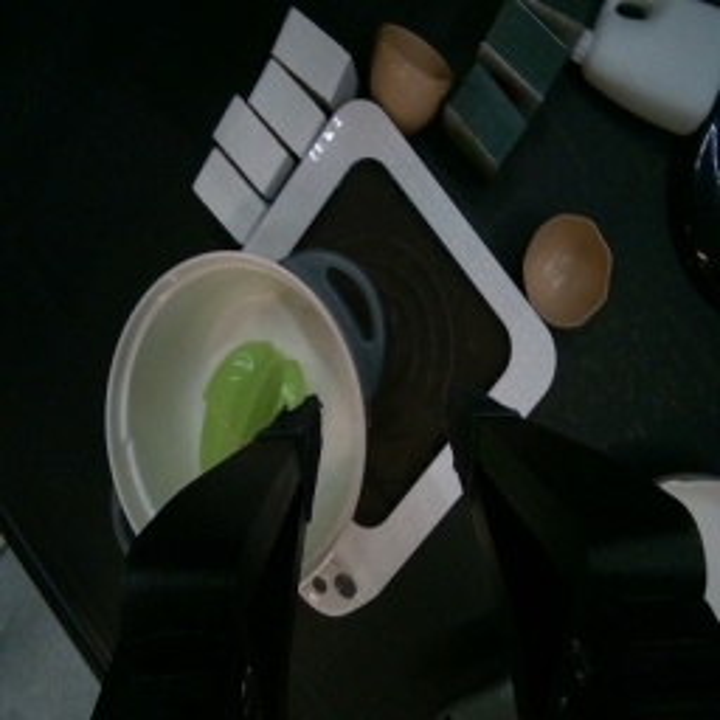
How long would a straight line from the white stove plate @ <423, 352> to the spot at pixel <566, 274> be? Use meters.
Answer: About 0.085 meters
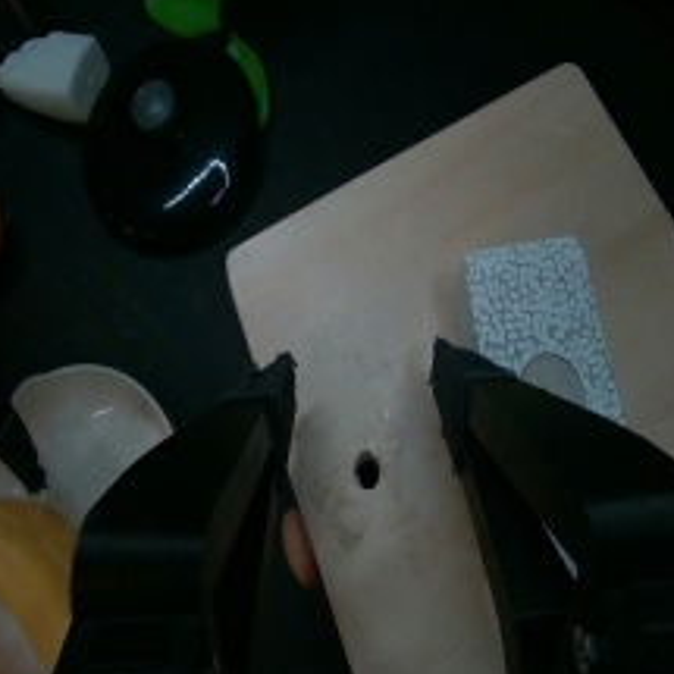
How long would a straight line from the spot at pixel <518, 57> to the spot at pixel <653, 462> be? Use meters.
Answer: About 0.295 meters
